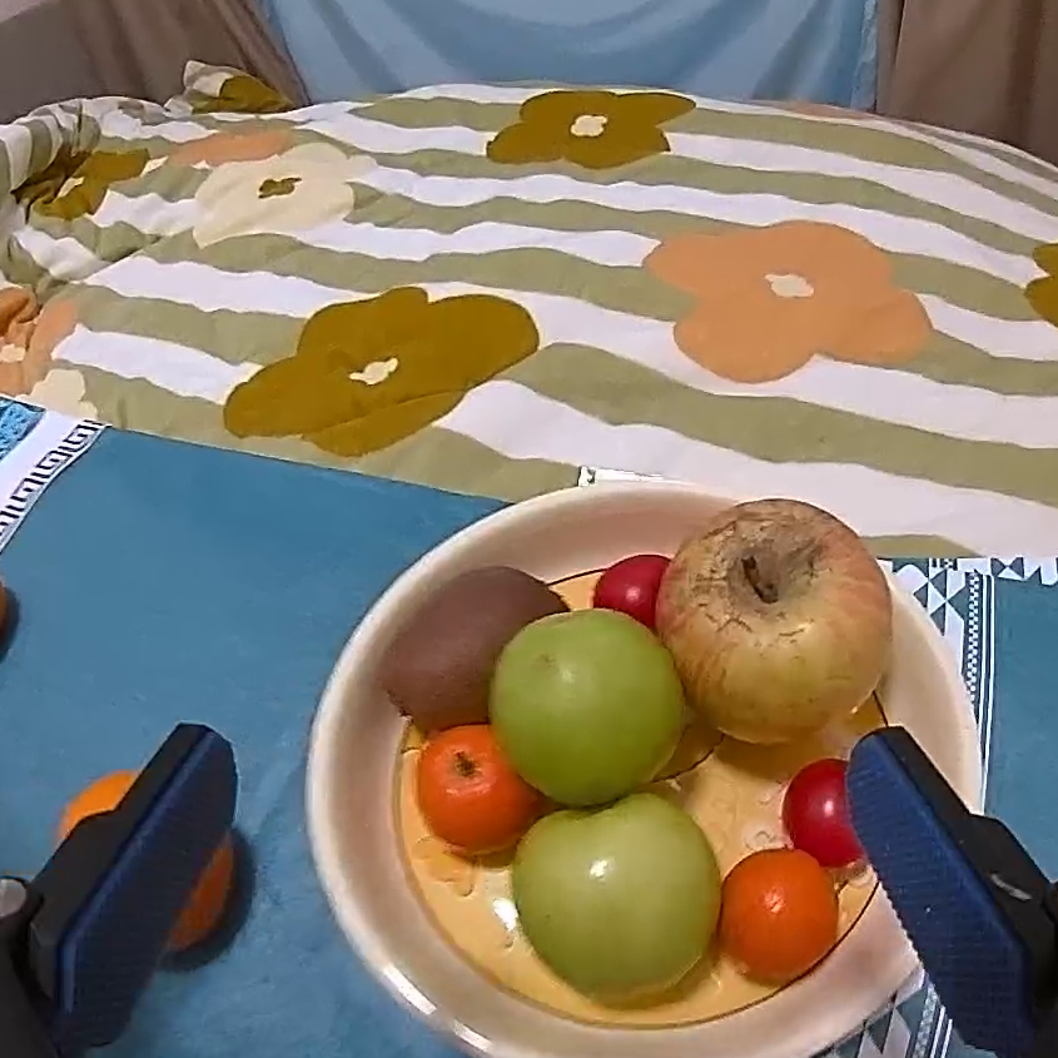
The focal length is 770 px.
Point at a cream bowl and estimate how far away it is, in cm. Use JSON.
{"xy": [357, 869], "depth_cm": 19.5}
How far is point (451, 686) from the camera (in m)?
0.223
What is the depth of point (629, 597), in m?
0.247
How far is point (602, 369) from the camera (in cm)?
65.2
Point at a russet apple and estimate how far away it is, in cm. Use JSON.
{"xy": [770, 621], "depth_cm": 19.6}
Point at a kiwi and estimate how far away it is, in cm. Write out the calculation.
Pixel: (465, 655)
Endpoints: (410, 719), (519, 568)
Apparent size = sqrt((519 - 410)**2 + (719 - 568)**2) = 186 px
True size ~ 5.9 cm
Distance = focal length * true size / apparent size = 770 * 5.9 / 186 = 24.4 cm
